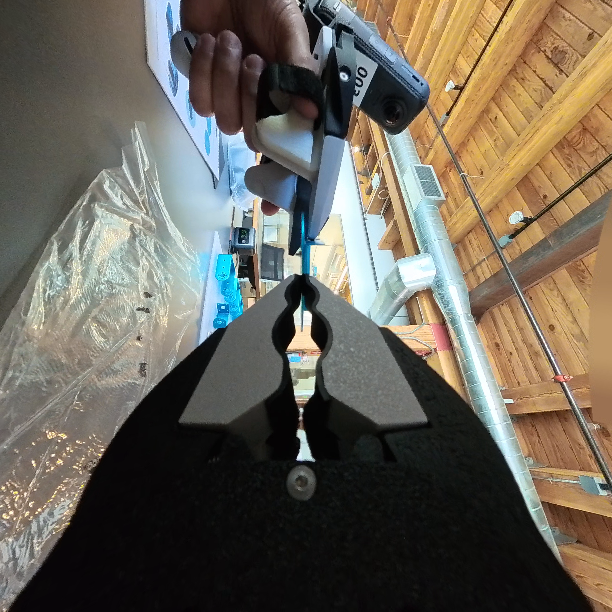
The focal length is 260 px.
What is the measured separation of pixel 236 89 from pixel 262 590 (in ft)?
0.807

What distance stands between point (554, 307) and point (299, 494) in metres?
3.272

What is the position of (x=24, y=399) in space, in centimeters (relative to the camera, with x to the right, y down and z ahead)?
(-12.9, 4.3, 11.8)

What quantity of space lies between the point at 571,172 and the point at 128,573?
3.489 metres

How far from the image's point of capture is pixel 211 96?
7.31 inches

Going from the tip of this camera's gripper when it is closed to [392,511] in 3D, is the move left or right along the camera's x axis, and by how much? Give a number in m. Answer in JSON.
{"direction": "right", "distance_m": 0.016}

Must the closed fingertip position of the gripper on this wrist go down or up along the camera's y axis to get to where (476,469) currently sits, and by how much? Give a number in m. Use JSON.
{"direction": "down", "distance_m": 0.050}

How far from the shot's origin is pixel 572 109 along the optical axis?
2119 mm

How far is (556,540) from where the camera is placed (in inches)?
85.80

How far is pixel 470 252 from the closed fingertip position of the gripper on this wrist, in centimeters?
396.0

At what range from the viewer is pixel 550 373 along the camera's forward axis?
2.398 meters

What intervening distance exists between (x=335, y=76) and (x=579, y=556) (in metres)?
3.413

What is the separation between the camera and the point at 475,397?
244.2cm

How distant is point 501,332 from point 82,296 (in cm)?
362.6

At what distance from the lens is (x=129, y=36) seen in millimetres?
199

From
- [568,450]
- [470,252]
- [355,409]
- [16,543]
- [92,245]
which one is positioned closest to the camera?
[355,409]

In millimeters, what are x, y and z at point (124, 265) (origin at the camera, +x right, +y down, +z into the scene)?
(-138, -31, 195)

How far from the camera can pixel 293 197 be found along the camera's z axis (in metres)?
0.221

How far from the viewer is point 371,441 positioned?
0.195 feet

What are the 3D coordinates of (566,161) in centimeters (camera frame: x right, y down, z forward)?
(234.7, -129.9, 231.2)

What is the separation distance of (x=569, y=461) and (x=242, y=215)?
10.875 ft

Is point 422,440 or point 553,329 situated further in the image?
point 553,329

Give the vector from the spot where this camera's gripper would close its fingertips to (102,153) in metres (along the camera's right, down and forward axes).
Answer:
(-0.133, -0.085, 0.017)

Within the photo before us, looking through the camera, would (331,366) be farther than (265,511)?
Yes

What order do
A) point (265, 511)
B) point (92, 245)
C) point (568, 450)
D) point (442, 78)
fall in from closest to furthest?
point (265, 511) < point (92, 245) < point (568, 450) < point (442, 78)

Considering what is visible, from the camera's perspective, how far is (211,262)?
46.3 cm

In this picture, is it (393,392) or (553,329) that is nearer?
(393,392)
